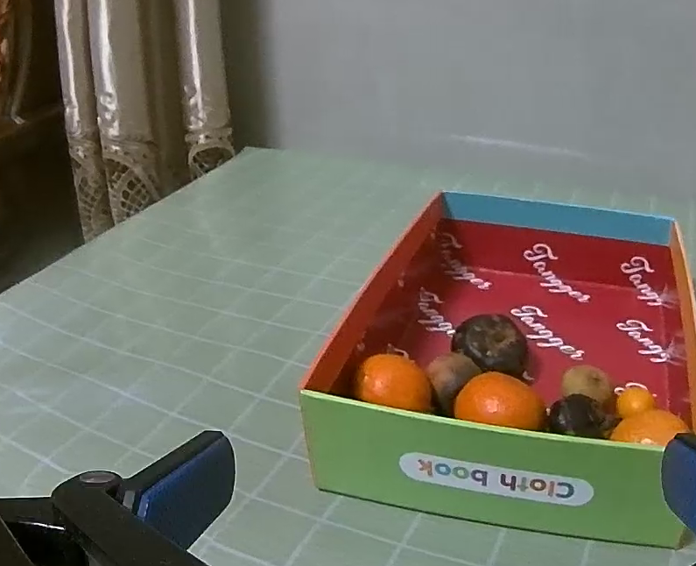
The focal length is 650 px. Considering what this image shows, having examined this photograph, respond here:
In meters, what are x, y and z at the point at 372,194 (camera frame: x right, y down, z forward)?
(0.022, -0.084, 0.616)

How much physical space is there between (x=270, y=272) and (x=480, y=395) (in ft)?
0.792

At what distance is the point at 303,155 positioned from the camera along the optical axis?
74.5 centimetres

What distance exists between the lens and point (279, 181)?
0.664 m

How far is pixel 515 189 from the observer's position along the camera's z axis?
0.632 m

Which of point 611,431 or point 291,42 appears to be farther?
point 291,42

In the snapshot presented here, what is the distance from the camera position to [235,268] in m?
0.494

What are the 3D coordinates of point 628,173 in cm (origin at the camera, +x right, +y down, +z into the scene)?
(29.0, -11.6, 63.3)

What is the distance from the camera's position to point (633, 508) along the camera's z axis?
229 millimetres

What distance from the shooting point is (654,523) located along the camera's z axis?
0.229 meters

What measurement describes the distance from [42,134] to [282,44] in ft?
1.099

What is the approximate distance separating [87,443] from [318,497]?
13.1 centimetres

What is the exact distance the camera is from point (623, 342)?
14.66 inches

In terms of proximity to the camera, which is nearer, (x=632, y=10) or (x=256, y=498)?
(x=256, y=498)

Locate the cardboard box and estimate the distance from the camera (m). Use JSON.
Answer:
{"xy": [495, 477], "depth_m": 0.244}

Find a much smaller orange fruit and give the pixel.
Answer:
[636, 400]

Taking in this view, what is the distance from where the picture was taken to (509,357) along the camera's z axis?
337mm

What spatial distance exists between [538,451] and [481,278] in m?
0.235

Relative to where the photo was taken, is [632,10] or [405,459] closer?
[405,459]
